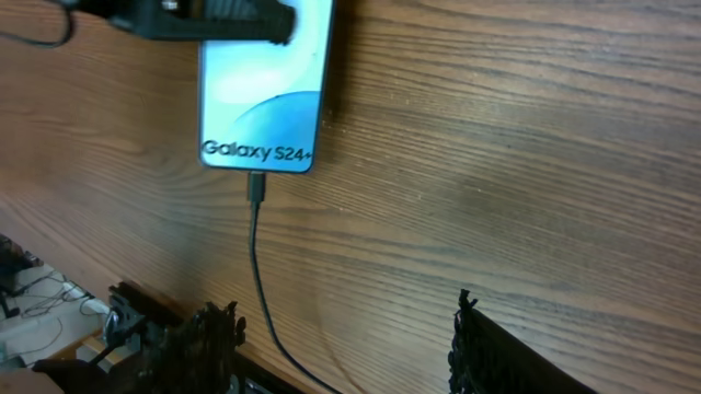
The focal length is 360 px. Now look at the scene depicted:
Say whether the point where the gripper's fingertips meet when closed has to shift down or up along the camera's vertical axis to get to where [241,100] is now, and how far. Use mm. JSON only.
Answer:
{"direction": "up", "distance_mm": 92}

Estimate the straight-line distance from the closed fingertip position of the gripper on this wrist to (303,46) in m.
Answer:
0.168

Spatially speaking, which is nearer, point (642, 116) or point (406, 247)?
point (642, 116)

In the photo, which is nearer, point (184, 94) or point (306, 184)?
point (306, 184)

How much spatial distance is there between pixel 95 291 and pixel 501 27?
2.075 ft

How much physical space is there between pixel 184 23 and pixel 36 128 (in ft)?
1.747

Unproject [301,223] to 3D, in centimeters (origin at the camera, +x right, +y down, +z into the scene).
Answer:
(-4.1, 2.6, 32.3)

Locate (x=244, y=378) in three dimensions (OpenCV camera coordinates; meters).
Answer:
(-0.110, 0.196, 0.378)

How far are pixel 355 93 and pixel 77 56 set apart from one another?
0.403m

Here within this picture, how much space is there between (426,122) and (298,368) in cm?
27.4

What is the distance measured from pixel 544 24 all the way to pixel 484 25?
34 millimetres

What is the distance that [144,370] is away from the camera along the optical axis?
0.060 meters

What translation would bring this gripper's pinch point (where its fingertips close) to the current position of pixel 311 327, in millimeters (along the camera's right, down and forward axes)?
(-34, 93, 247)

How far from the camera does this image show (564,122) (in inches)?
8.35

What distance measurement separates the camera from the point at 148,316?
0.430 metres

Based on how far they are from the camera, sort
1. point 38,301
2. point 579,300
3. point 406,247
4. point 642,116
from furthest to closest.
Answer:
point 38,301 > point 406,247 > point 579,300 > point 642,116

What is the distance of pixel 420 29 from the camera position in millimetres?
242

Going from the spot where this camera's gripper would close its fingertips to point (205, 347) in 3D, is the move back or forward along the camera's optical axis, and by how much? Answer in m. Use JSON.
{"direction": "back", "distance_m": 0.019}

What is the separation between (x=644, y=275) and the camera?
20.8 centimetres

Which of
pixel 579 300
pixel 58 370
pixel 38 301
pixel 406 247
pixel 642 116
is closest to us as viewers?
pixel 642 116

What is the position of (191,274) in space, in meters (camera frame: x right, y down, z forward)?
(-0.184, 0.093, 0.418)

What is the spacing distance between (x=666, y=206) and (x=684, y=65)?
0.246 feet

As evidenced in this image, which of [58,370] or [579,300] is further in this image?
[58,370]

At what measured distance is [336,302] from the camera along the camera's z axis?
321 millimetres

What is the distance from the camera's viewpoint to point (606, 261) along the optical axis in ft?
0.707

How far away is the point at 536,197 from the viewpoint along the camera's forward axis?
0.227m

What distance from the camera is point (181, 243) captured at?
1.366 feet
